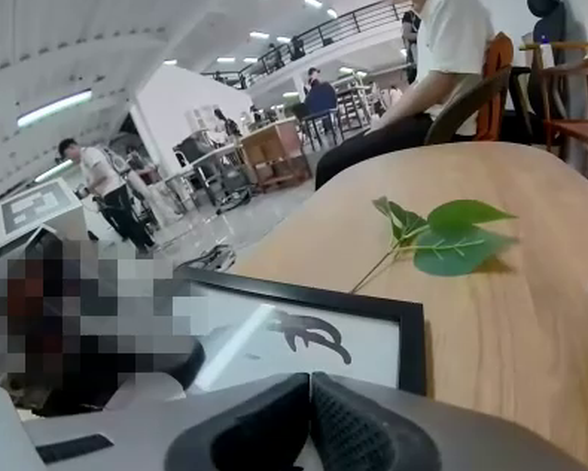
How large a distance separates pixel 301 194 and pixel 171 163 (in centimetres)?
319.9

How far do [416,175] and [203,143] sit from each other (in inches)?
172.41

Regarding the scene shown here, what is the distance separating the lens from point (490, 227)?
178 millimetres

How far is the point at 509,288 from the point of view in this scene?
0.117 m

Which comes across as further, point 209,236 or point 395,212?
point 209,236

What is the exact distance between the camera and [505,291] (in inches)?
4.59

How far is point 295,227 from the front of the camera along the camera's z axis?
0.350m

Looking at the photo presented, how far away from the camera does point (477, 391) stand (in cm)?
7.6

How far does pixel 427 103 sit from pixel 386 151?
21.1cm

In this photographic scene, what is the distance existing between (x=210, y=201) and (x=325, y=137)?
7.184ft

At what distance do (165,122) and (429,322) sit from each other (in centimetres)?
518.9

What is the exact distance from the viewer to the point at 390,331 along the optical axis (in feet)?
0.389

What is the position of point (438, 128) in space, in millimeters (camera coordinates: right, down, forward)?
(433, -338, 592)

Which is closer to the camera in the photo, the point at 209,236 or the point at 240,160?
the point at 209,236

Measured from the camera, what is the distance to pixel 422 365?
0.334 ft

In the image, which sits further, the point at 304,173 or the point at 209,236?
the point at 304,173

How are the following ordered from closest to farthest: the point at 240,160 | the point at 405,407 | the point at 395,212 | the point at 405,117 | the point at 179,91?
the point at 405,407 → the point at 395,212 → the point at 405,117 → the point at 240,160 → the point at 179,91

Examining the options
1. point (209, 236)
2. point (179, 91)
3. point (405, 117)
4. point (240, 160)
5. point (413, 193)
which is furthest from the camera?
point (179, 91)

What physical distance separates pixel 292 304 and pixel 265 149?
8.881 feet

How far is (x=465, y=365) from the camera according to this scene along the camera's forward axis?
3.57 inches

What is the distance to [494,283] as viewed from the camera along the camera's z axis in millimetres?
126

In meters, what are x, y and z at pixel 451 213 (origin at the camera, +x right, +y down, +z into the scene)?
(0.135, -0.022, 0.169)

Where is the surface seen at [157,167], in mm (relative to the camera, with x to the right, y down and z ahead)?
(-2683, -1373, 4086)
